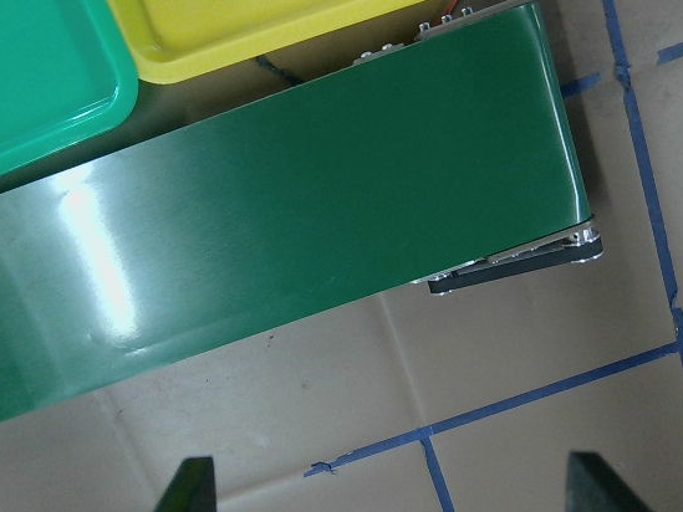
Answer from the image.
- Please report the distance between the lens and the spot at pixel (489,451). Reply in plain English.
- From the viewpoint of this photo, the spot at pixel (489,451) is 51.4 cm away.
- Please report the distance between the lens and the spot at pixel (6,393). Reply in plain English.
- From the viewpoint of this photo, the spot at pixel (6,393) is 40.9 cm away.
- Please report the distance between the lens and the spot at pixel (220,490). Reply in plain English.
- From the viewpoint of this photo, the spot at pixel (220,490) is 51.5 cm away.
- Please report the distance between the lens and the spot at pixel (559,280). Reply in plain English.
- From the viewpoint of this photo, the spot at pixel (559,280) is 47.9 cm away.
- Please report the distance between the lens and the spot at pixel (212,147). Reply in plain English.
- From the viewpoint of this photo, the spot at pixel (212,147) is 37.6 cm away.
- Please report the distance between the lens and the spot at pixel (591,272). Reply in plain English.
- From the viewpoint of this photo, the spot at pixel (591,272) is 47.9 cm away.
